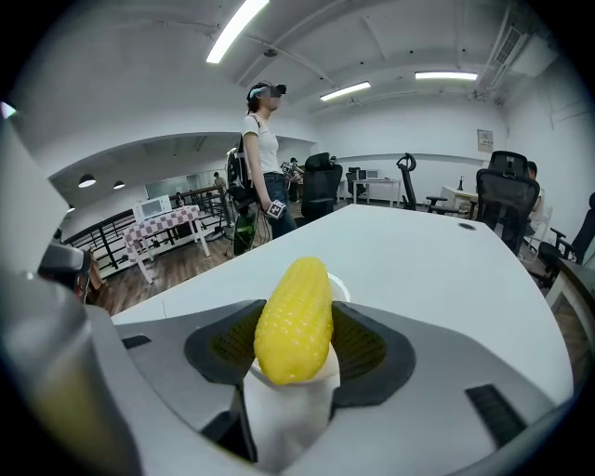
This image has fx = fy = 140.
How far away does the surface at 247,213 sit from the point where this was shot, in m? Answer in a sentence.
In this image, the depth of the surface at 247,213 is roughly 1.049 metres.
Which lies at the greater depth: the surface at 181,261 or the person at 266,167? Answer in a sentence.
Depth comparison of the surface at 181,261 and the person at 266,167: the farther is the surface at 181,261.
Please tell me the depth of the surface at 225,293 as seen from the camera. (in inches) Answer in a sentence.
The distance between the lens and the surface at 225,293 is 8.4 inches.
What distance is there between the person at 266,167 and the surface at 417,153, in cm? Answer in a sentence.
As the crow flies, the person at 266,167 to the surface at 417,153 is 432.1 centimetres.
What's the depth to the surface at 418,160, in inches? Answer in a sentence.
From the lens, the surface at 418,160 is about 113.9 inches away.
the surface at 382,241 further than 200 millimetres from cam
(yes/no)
Yes.
